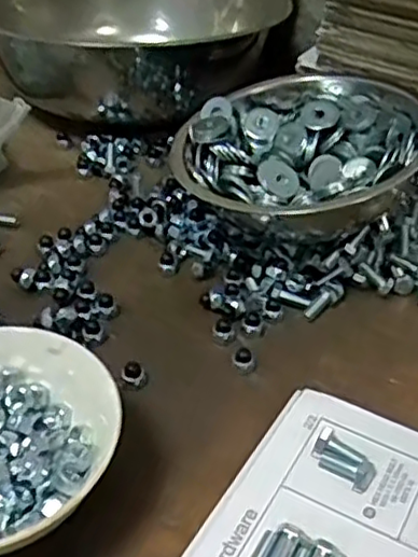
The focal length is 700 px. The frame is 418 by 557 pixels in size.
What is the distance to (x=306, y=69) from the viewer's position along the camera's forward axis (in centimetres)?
66.6

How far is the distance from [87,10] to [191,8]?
121 mm

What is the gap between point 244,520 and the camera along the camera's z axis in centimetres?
39.4

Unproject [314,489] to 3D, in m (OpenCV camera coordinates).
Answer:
(0.062, 0.125, 0.408)

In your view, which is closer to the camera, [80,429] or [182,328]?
[80,429]

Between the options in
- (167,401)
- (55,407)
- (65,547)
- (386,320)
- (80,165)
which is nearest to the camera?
(65,547)

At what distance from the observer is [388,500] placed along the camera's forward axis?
0.398 m

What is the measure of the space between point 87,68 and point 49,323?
31.3cm

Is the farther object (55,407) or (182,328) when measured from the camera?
(182,328)

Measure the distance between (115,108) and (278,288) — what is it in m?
0.293

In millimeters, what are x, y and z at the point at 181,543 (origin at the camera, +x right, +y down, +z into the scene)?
(-16, 151, 398)

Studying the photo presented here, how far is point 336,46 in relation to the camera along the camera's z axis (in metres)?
0.637

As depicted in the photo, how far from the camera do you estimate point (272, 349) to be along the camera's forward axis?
1.706 ft

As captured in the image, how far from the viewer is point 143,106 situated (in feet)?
2.440

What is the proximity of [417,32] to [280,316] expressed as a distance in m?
0.277

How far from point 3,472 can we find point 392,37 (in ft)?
1.553

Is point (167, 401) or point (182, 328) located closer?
point (167, 401)

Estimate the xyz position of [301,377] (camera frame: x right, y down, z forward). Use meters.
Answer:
(0.067, 0.072, 0.502)

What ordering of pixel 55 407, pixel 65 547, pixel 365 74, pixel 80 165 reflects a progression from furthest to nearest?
pixel 80 165 > pixel 365 74 > pixel 55 407 > pixel 65 547

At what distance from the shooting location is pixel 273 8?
2.659 feet

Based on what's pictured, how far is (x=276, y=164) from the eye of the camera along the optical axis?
22.48 inches

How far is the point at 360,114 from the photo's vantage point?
1.901 feet

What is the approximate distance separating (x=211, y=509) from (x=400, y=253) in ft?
0.893
